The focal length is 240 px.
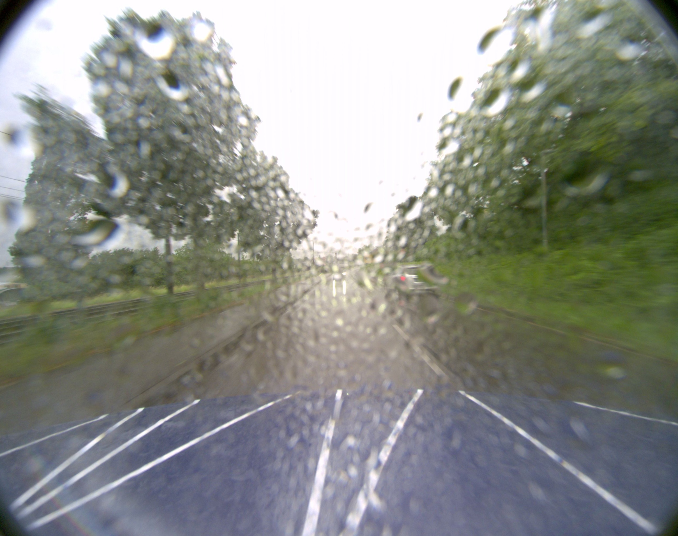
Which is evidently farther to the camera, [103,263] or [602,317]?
[103,263]

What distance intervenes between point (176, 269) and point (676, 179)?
6046 cm

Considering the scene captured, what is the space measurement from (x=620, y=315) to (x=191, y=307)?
38.9 ft

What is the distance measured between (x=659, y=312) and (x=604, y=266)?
3027 mm

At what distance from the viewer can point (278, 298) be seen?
12.0 metres

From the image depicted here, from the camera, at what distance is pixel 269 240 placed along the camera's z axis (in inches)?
809

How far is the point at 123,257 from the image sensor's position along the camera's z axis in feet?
148

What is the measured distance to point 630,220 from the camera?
33.1ft

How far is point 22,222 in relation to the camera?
154 feet

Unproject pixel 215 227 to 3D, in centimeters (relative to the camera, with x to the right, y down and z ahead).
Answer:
(-503, -175, 957)

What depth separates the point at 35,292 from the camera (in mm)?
39964

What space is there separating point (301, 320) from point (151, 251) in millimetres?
56576

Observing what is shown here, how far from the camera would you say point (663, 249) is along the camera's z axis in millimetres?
5542

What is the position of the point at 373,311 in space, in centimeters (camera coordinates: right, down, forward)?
(120, 145, 855)

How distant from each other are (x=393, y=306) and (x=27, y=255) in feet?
233

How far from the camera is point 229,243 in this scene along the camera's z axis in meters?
10.2

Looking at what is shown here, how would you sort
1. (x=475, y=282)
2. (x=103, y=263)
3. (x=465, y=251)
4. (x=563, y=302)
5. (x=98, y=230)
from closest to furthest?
(x=563, y=302)
(x=475, y=282)
(x=465, y=251)
(x=103, y=263)
(x=98, y=230)

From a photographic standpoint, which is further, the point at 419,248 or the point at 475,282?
the point at 419,248

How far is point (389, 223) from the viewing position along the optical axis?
4567 cm

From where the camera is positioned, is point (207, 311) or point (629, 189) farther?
point (629, 189)

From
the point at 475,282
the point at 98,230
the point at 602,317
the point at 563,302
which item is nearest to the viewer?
the point at 602,317

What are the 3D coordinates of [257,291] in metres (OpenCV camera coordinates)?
(-4.47, 1.14, 12.82)

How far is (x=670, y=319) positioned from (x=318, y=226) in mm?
18323
